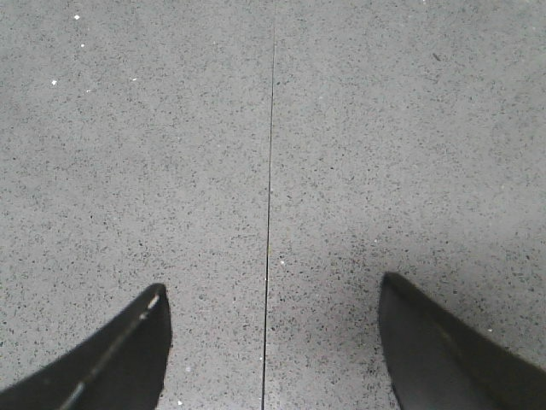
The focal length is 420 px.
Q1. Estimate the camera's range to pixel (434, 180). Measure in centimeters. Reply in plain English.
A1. Close to 38.4 centimeters.

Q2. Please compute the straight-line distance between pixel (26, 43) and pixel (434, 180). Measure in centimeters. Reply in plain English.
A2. I get 49.3 centimeters.

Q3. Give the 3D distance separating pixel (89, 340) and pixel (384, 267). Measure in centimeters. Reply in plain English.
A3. Roughly 30.8 centimeters.

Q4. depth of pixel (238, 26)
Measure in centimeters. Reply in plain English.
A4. It's 48.3 centimeters away.

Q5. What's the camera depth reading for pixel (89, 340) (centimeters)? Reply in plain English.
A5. Maybe 8.3 centimeters.

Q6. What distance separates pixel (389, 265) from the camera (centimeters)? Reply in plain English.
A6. 35.9 centimeters.

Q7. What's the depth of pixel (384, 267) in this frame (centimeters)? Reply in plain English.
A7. Pixel (384, 267) sits about 35.9 centimeters away.

